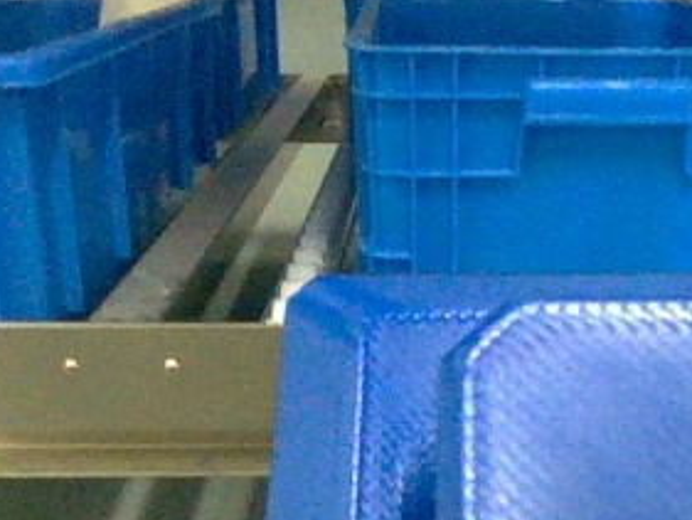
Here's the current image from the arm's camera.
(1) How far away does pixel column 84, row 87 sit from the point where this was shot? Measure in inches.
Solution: Roughly 25.1 inches.
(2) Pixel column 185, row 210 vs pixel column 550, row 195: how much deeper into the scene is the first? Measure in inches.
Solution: Roughly 7.3 inches.
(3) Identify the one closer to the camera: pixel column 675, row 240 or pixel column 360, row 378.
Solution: Pixel column 360, row 378.
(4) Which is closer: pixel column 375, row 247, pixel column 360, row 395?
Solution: Pixel column 360, row 395.
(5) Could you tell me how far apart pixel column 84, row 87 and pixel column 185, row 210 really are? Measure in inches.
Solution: Roughly 7.5 inches.
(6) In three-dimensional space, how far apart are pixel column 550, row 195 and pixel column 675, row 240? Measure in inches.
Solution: Roughly 3.6 inches.
